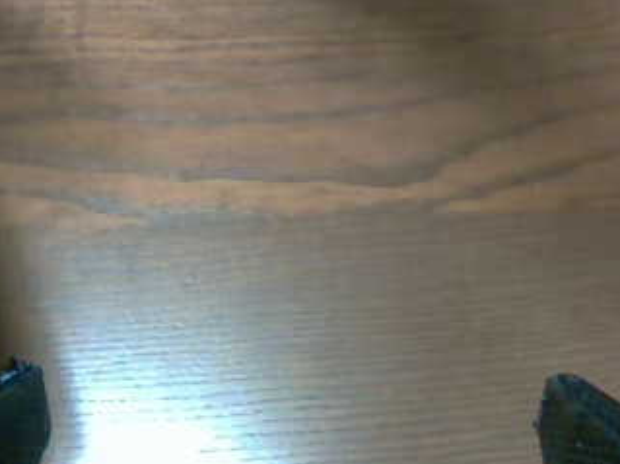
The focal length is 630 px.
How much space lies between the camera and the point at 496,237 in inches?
12.41

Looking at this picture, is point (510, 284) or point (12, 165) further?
point (510, 284)

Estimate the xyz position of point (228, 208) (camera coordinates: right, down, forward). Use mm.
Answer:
(-39, -11, 302)

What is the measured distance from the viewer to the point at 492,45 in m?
0.310

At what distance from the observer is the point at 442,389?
0.316 metres

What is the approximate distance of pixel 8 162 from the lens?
0.291m

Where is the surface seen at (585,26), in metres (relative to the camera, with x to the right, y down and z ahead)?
(0.139, -0.104, 0.314)

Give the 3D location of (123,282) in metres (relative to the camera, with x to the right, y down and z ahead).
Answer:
(-0.089, 0.024, 0.299)

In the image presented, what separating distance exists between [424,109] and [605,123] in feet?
0.304

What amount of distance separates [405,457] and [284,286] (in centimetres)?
10.2

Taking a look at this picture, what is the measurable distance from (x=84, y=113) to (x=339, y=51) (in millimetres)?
126

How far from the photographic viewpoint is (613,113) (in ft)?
1.042

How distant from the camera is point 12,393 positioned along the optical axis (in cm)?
8.5

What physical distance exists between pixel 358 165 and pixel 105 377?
15.7 cm

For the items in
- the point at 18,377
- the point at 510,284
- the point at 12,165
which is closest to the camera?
the point at 18,377

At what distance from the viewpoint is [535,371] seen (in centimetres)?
32.0

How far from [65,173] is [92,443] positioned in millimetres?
129

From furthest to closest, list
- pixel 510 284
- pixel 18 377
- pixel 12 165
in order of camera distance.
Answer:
1. pixel 510 284
2. pixel 12 165
3. pixel 18 377

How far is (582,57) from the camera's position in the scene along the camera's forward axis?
31.5 centimetres

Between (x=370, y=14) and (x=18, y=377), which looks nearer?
(x=18, y=377)

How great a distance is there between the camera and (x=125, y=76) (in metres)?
0.294

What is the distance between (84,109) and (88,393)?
13.5cm

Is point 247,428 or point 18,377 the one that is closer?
point 18,377
